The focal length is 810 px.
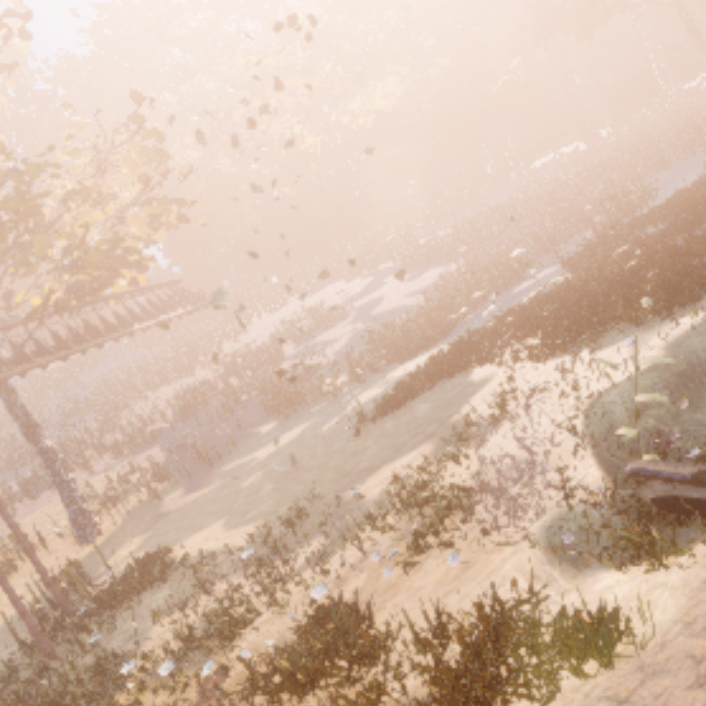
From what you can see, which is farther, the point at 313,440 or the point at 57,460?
the point at 57,460

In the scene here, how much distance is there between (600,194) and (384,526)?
1281 inches

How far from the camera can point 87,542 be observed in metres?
29.7

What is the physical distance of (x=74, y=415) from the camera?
54516 mm

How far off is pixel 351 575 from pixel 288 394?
20.7m

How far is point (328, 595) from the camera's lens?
41.8ft

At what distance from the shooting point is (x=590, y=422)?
11.1m

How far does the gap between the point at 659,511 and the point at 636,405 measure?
2221 mm

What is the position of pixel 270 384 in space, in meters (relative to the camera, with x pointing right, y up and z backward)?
(-3.16, -1.22, -34.26)

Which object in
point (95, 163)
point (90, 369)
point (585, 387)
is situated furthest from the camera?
point (90, 369)

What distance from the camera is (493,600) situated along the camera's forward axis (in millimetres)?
8848

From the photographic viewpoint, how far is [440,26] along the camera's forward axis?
73.9 metres

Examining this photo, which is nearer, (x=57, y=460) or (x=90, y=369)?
(x=57, y=460)

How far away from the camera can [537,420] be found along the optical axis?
13.2 metres

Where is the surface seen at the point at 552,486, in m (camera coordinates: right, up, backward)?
(2.67, -1.73, -10.52)

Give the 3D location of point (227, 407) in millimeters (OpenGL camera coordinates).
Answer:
(-5419, -2368, -38044)

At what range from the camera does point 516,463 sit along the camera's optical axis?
12.1 m

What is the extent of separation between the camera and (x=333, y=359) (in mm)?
36699

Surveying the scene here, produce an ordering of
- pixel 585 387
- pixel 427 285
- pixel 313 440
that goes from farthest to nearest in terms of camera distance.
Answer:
pixel 427 285, pixel 313 440, pixel 585 387

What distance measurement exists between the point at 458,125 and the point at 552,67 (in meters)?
8.99

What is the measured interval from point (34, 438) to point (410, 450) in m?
17.2

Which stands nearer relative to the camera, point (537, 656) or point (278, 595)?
point (537, 656)

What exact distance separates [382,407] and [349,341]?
57.4 feet
